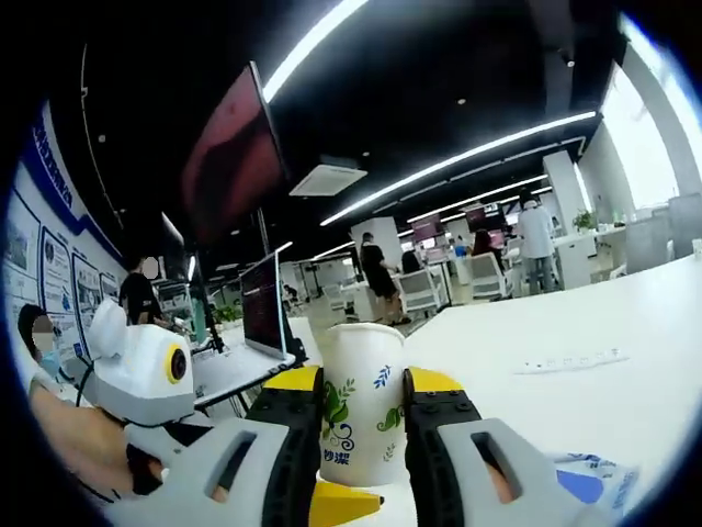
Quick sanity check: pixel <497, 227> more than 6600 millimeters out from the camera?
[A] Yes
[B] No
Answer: [B] No
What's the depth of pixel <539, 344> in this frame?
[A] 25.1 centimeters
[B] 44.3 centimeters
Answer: [B] 44.3 centimeters
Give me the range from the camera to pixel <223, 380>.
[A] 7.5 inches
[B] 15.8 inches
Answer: [B] 15.8 inches
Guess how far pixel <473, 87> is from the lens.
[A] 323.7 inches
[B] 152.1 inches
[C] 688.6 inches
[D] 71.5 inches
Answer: [D] 71.5 inches
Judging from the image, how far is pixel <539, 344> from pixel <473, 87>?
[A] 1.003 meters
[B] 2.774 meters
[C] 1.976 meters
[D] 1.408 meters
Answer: [B] 2.774 meters
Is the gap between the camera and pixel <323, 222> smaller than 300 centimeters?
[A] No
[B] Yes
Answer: [A] No
